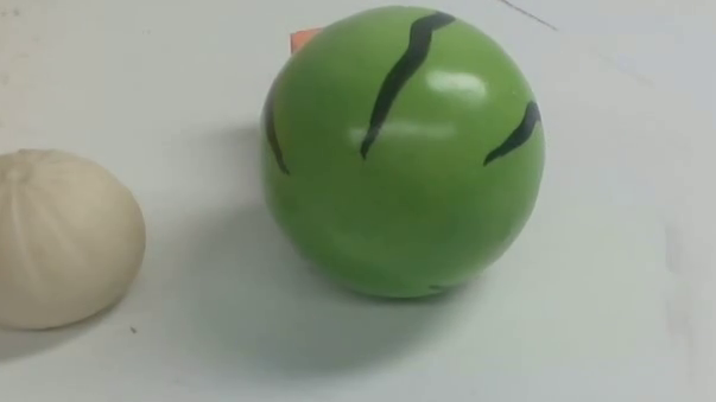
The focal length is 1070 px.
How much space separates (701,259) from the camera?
30.9 centimetres

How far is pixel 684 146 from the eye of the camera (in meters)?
0.351

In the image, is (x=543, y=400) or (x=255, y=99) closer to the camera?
(x=543, y=400)

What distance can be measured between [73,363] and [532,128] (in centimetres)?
13.3

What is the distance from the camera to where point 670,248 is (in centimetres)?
31.3

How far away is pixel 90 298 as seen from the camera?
28.4 centimetres

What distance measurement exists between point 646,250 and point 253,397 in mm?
123

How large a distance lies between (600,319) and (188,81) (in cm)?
17.2

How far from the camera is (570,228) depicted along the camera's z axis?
0.321 meters

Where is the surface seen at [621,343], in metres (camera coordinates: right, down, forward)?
(0.071, 0.038, 0.285)

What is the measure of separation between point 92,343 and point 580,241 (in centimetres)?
14.2

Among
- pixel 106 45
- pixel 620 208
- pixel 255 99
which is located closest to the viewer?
pixel 620 208

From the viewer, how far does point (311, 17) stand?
416 mm

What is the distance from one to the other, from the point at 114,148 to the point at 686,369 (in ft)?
0.629

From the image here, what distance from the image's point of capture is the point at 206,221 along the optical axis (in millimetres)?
326

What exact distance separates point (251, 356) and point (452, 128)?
82mm

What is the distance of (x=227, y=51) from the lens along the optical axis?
398 millimetres

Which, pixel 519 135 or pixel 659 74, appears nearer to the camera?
pixel 519 135

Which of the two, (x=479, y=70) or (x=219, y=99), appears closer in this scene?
(x=479, y=70)

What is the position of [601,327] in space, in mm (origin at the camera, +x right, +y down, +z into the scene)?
(66, 35, 289)

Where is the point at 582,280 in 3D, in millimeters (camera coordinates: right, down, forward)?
(64, 23, 304)

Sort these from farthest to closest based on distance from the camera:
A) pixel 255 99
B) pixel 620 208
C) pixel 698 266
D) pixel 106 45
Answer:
pixel 106 45 > pixel 255 99 > pixel 620 208 > pixel 698 266

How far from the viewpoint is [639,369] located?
0.278 metres
